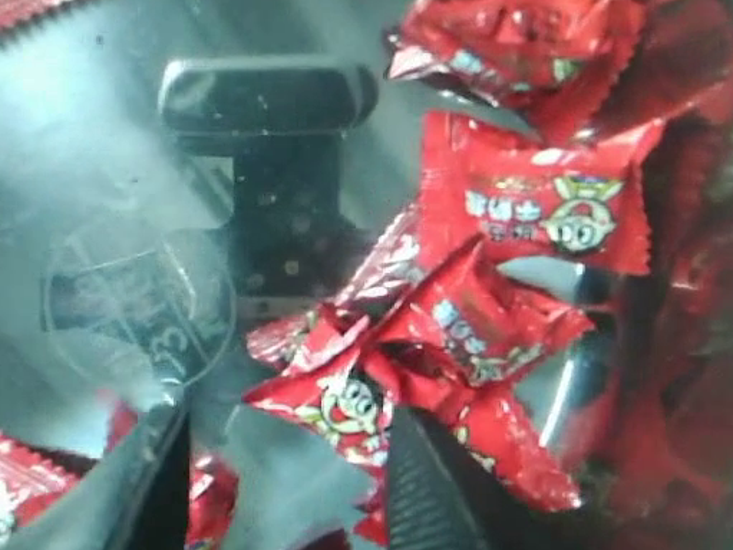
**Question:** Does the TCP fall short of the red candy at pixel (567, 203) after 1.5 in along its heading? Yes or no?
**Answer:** No.

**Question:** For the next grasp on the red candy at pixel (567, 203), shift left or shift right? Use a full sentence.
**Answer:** To center on the red candy at pixel (567, 203), the arm must translate right.

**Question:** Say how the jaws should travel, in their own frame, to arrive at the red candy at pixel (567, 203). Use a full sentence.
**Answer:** It's 1.8 in to the right, 1.6 in up and 0.6 in forward in the gripper's frame.

